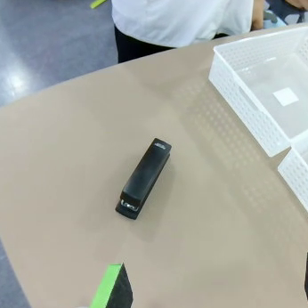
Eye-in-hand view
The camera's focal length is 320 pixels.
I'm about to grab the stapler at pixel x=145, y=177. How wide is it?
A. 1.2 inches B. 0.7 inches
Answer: A.
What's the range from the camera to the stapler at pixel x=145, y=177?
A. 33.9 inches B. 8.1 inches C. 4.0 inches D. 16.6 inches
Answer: D.
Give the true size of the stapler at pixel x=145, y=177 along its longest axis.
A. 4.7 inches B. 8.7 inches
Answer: A.
